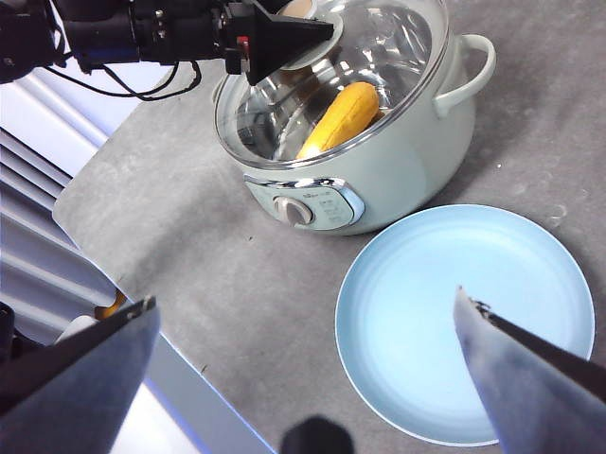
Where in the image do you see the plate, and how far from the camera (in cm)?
[417, 312], 38.0 cm

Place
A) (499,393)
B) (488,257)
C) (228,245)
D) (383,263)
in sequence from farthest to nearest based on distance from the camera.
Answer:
(228,245) > (383,263) > (488,257) > (499,393)

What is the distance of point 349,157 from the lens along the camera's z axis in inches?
13.63

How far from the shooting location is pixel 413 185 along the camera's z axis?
388 millimetres

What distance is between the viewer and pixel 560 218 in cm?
37.4

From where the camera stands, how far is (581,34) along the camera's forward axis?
0.467m

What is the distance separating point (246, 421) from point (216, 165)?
0.596m

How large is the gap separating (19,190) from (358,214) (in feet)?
4.370

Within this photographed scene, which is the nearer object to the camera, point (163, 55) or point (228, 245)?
point (163, 55)

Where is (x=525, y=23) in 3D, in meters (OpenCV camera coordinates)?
(0.258, -0.243, 0.513)

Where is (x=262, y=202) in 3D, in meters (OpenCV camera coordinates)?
(-0.050, -0.024, 0.446)

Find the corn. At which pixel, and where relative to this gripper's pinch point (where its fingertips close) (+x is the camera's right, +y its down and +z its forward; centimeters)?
(343, 117), offset (3.3, -13.6, 30.0)

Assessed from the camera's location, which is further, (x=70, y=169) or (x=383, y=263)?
(x=70, y=169)

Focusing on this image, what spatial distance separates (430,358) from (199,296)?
0.281m

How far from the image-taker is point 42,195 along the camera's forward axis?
137.1 centimetres

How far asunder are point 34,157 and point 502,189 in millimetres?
1380

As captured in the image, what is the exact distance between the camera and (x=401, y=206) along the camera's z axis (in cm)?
40.1

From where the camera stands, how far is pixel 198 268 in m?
0.538

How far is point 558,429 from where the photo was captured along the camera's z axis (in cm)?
5.3
